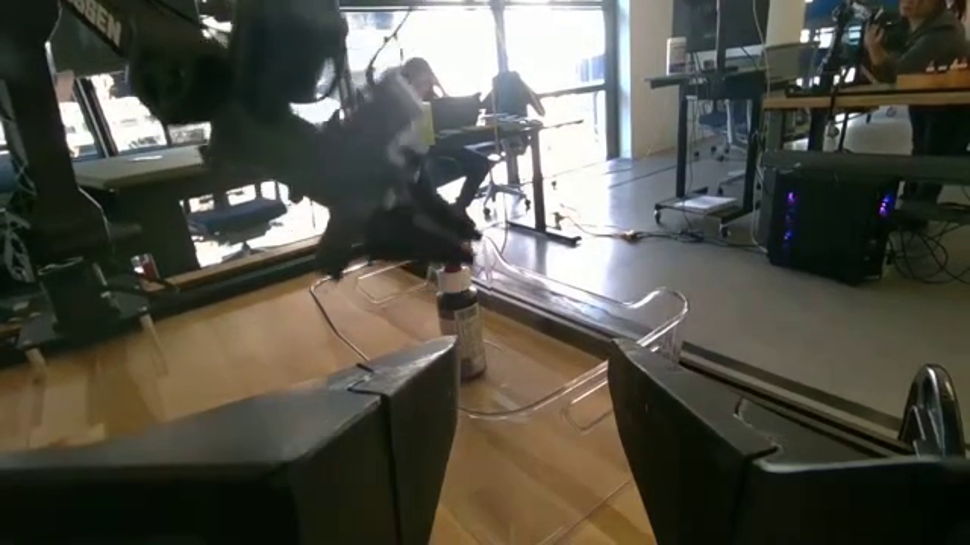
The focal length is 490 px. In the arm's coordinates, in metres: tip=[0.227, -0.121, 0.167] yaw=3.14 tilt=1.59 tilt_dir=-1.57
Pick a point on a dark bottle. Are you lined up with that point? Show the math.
Dark bottle: at (459, 312)
Going straight down, the gripper lands: below the picture
Offset right in the picture ≈ -0.054 m
Offset up in the picture ≈ 0.276 m
Picture right, in the arm's axes = (cos(yaw), sin(yaw)) = (cos(3.14), sin(3.14)) = (-1.000, 0.002)
Picture up, in the arm's axes = (-sin(yaw), cos(yaw)) = (-0.002, -1.000)
Move = offset right × picture right + offset up × picture up = -0.054 × (-1.000, 0.002) + 0.276 × (-0.002, -1.000) = (0.053, -0.276) m
Goal = tip + move = (0.227, -0.121) + (0.053, -0.276) = (0.280, -0.397) m
Distance to move = √(0.053² + (-0.276)²) = 0.281 m
Lined up (within 0.02 m)? 0.281 ≥ 0.02, so no
